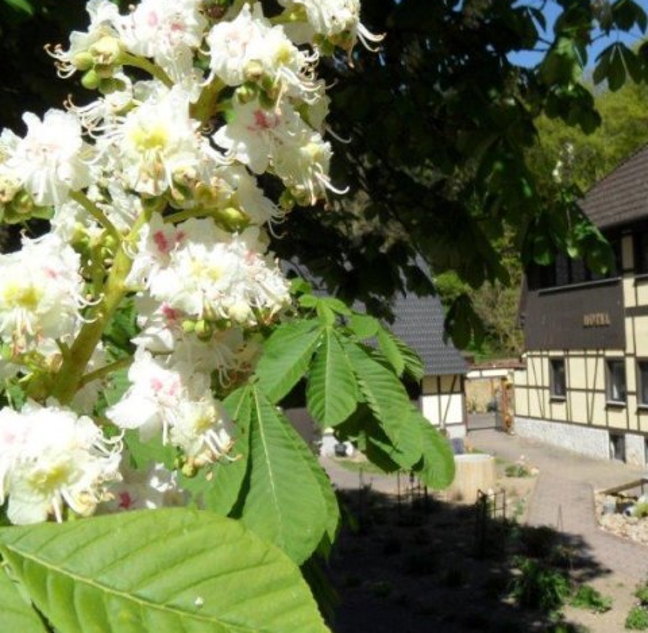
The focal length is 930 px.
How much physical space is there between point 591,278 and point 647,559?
978 centimetres

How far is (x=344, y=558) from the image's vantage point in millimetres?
13867

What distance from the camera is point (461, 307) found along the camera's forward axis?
523cm

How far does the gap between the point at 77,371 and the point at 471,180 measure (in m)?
4.28

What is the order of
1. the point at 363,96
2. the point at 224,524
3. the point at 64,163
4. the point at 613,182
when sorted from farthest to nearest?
the point at 613,182 > the point at 363,96 > the point at 64,163 > the point at 224,524

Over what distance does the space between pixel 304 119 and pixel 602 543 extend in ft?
45.9

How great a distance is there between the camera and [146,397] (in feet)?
3.11

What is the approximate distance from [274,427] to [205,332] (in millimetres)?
824

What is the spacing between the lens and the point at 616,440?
69.0ft

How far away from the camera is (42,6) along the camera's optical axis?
3327mm

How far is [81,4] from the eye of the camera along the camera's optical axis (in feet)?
11.7

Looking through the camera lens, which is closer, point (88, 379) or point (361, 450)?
point (88, 379)

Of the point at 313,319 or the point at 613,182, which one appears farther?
the point at 613,182

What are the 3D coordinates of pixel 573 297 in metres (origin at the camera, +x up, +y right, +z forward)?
(0.46, 6.05, 22.32)

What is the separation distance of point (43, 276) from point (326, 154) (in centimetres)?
34

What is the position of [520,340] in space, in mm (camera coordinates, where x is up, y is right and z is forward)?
(-993, 8030, 37671)

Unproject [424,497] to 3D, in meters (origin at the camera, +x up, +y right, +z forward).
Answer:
(-3.38, 1.88, 17.39)

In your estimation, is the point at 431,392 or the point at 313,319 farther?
the point at 431,392

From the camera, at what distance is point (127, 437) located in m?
1.56

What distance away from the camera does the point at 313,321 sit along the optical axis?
240 centimetres

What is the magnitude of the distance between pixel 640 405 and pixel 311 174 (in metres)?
20.1

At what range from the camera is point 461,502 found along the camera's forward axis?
702 inches

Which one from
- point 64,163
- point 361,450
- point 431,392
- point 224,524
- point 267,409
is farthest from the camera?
point 431,392
